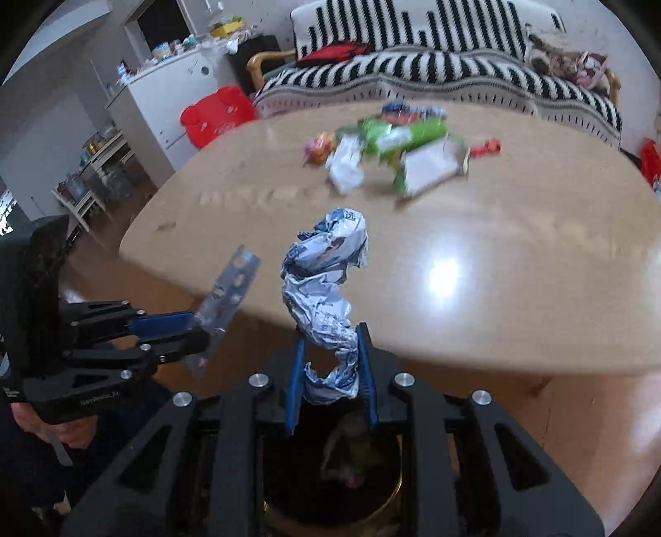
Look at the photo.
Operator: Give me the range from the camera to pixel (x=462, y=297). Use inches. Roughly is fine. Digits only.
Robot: 7
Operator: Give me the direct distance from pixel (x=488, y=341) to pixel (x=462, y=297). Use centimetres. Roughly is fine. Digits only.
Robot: 4
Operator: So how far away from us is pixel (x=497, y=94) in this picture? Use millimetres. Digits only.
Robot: 572
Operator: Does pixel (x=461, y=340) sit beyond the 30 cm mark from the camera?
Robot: No.
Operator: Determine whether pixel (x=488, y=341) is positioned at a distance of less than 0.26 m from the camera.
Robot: Yes.
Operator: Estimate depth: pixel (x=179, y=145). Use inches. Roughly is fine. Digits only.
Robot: 42
